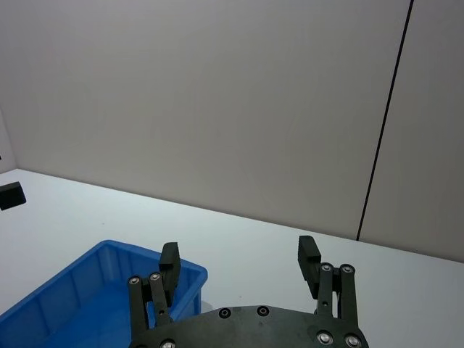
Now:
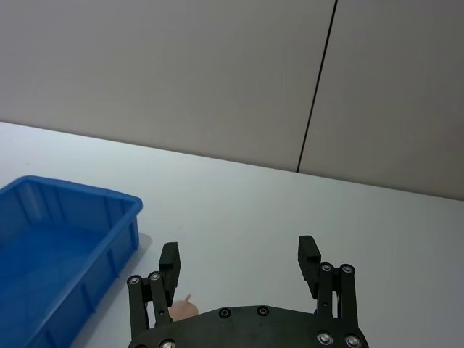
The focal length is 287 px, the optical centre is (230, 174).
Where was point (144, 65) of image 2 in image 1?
[209, 138]
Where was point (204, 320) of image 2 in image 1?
on the gripper
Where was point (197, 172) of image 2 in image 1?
[255, 239]
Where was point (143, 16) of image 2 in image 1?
[211, 98]
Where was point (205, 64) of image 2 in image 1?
[265, 137]
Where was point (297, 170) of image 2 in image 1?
[357, 239]
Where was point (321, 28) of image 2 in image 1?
[378, 105]
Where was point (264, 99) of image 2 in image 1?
[321, 169]
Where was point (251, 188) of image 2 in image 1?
hidden
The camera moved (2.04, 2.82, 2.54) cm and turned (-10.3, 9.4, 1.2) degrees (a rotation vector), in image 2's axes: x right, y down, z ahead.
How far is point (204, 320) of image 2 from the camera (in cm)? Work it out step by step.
In image 1: it moves with the camera, so can't triangulate
Depth by eye ≈ 10.9 cm
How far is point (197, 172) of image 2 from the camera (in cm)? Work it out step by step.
In image 1: (255, 239)
Lens distortion: small
Corrected for the turn = (255, 239) rotated by (10.3, -9.4, -1.2) degrees = (208, 186)
Disparity in y = 186 - 172 = 14 px
Pixels from centre = 186 - 174 = 12 px
Depth = (focal length · move down - pixels from centre · move ahead) / disparity = (287 · 2.82 - 12 · 2.54) / 14 = (809.34 - 30.48) / 14 = 778.86 / 14 = 55.6 cm
